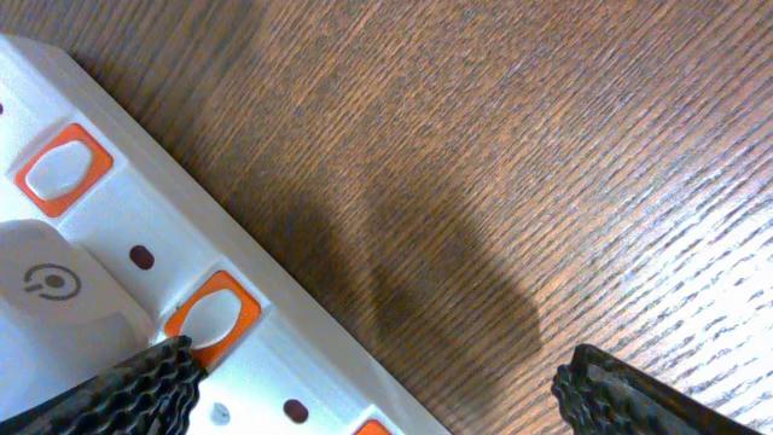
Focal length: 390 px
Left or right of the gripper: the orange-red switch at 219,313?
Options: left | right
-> left
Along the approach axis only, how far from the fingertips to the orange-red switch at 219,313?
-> 0.7 cm
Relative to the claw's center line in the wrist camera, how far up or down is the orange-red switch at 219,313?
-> up by 0.8 cm
